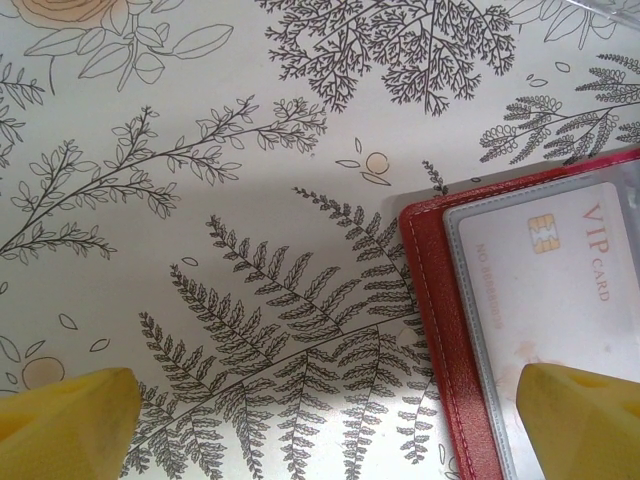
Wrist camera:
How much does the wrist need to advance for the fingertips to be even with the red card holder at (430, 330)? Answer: 3.0 cm
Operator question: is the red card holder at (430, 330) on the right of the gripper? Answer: yes
